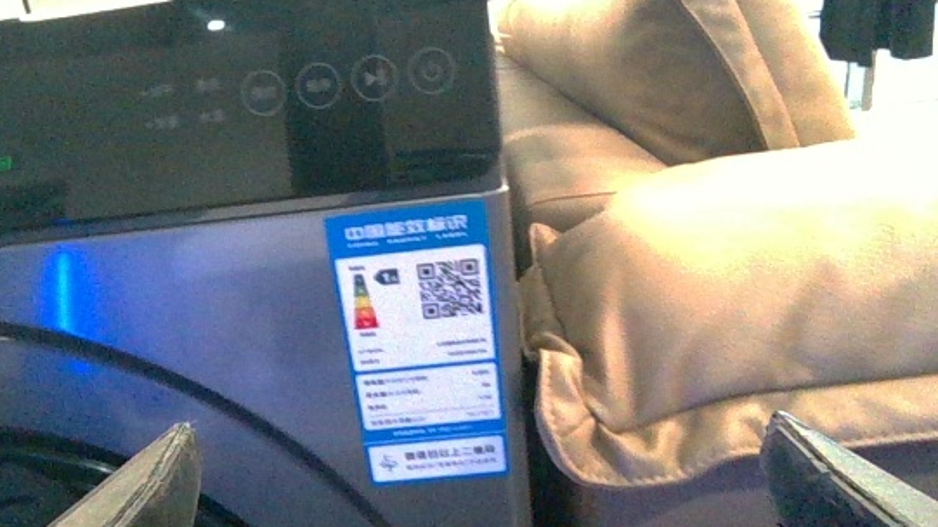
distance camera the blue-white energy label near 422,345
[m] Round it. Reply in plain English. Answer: The camera sees the blue-white energy label near 422,345 at a depth of 0.31 m.
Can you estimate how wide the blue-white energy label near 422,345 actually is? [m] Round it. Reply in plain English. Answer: For the blue-white energy label near 422,345, the width is 0.07 m.
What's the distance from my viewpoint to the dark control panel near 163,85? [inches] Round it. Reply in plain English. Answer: The depth of the dark control panel near 163,85 is 11 in.
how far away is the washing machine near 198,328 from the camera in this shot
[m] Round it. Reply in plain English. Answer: Looking through the camera, the washing machine near 198,328 is about 0.31 m away.
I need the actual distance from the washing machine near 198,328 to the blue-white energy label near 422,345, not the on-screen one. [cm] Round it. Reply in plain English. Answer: The distance of the washing machine near 198,328 from the blue-white energy label near 422,345 is about 10 cm.
